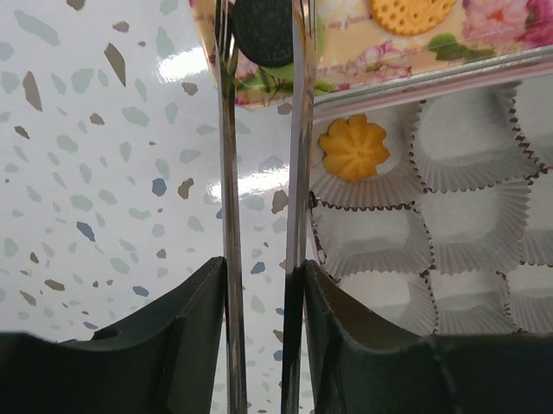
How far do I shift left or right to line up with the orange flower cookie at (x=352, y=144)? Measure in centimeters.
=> Something like 5.2 centimeters to the right.
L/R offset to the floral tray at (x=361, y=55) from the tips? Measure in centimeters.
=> Looks like 5.7 centimeters to the right.
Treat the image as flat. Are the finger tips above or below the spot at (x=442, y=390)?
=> In the image, the finger tips are above the spot at (x=442, y=390).
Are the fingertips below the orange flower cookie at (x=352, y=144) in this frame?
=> Yes.
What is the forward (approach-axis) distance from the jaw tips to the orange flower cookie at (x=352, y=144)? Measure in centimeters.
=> About 8.8 centimeters.
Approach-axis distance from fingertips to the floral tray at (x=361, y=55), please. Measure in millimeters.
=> Something like 122 millimeters.
